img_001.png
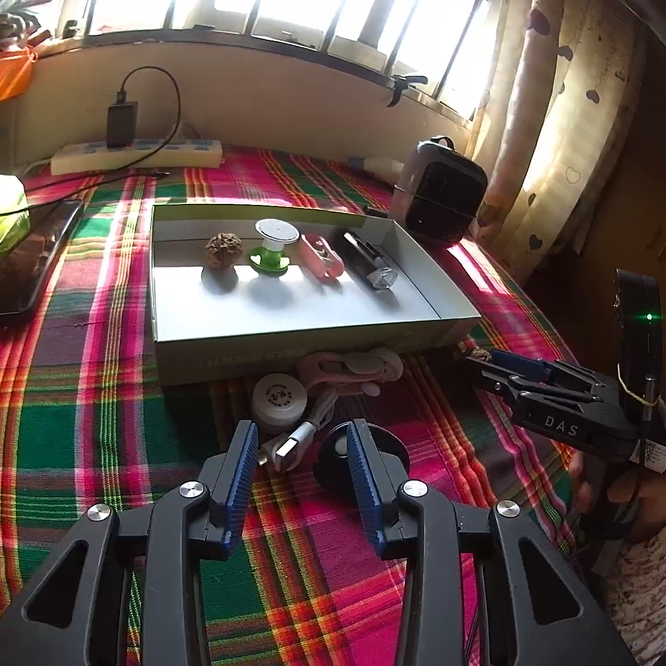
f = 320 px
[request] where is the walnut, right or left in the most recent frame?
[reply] Left
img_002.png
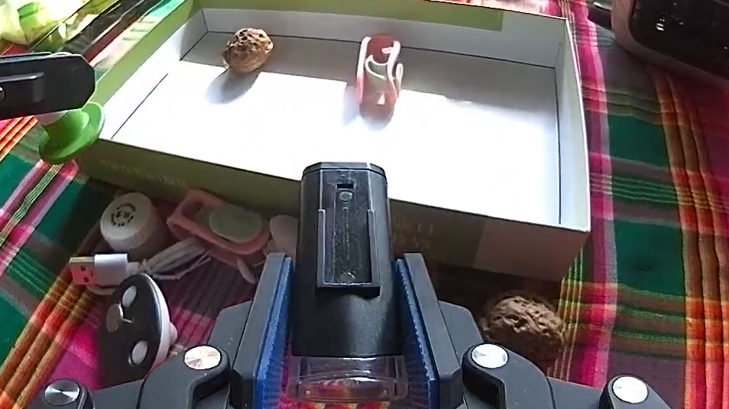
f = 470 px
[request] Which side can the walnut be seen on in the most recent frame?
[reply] Left
